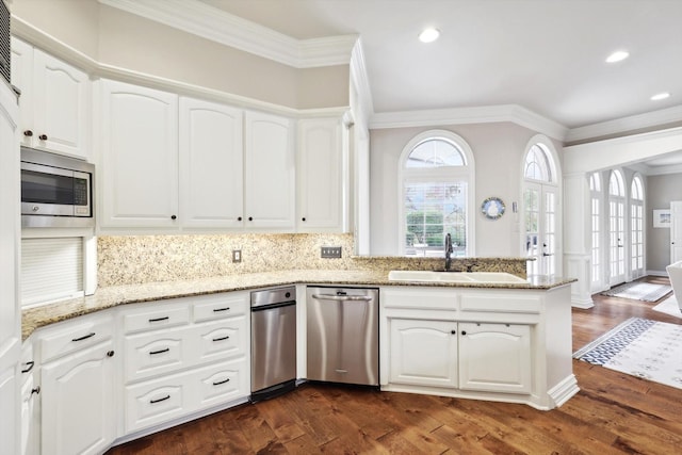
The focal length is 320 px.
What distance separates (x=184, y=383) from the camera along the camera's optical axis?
82.2 inches

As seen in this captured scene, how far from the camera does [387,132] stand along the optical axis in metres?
4.83

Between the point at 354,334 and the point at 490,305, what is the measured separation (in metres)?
1.03

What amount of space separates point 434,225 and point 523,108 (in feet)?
6.67

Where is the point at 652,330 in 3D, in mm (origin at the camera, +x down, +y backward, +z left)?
(1272, -3998, -3834)

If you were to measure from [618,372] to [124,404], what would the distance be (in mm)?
3883

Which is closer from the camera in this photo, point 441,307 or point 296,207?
point 441,307

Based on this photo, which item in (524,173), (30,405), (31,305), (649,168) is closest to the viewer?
(30,405)

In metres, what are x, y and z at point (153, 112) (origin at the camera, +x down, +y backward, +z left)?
(-0.79, -2.24, 1.29)

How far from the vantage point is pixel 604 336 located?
3828 millimetres

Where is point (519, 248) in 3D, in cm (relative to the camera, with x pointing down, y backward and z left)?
(30, -461, -253)

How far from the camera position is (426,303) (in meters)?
2.43

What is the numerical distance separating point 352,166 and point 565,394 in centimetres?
250

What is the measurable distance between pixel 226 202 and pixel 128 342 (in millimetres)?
1120

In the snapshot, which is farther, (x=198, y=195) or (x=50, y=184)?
(x=198, y=195)

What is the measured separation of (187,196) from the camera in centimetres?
236

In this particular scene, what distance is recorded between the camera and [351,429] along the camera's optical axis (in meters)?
2.08

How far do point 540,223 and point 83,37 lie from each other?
577 centimetres

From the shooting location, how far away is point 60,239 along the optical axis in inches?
76.5

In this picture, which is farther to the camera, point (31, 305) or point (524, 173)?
point (524, 173)

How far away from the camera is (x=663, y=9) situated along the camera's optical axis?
248 centimetres

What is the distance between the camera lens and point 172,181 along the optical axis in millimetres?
2297

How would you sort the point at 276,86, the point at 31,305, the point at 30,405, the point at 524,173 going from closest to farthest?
the point at 30,405 < the point at 31,305 < the point at 276,86 < the point at 524,173
